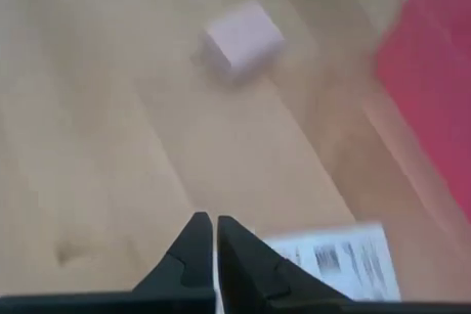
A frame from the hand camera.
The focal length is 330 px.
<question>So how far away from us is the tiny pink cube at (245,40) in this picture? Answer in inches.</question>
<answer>8.9 in</answer>
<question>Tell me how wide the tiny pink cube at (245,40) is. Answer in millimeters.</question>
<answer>51 mm</answer>
